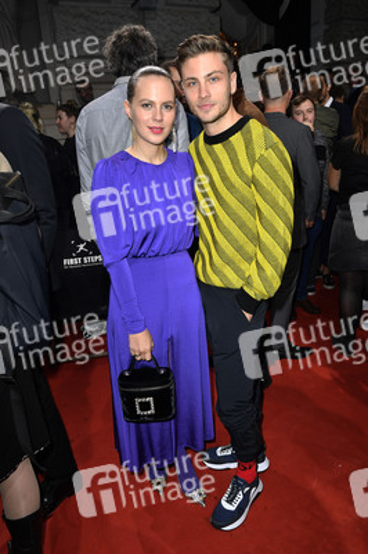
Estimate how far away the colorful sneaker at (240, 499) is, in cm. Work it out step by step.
Opposite edges: (257, 476), (224, 531)
Real size across the line of sight ≈ 28.3 cm
Size in pixels = √((257 − 224)² + (531 − 476)²) = 64 px
Focal length ≈ 370 px
Distance from the camera = focal length × real size ÷ size in pixels = 370 × 28.3 ÷ 64 = 163.6 cm
